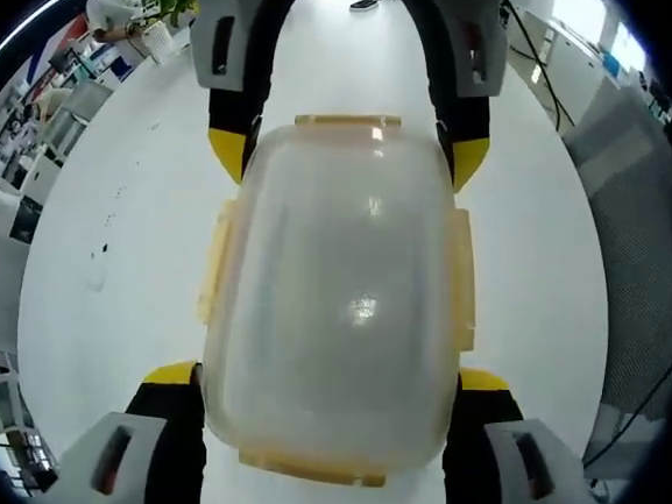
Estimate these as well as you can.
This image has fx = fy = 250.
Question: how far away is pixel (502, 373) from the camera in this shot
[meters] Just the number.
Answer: 0.134

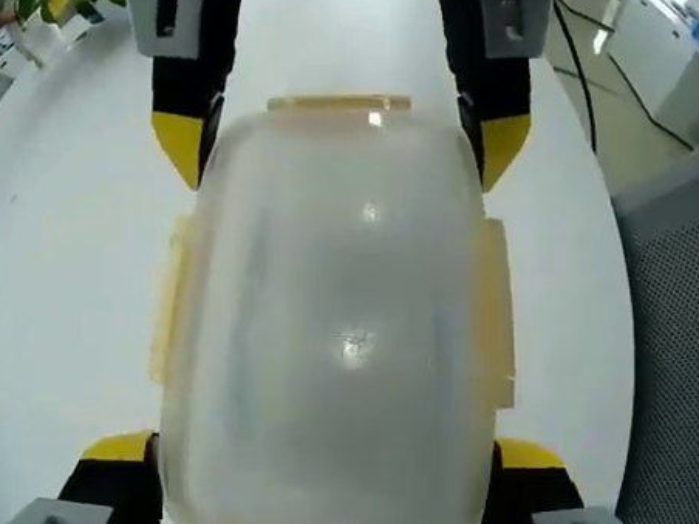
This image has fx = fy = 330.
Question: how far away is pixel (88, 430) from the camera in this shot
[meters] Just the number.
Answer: 0.145

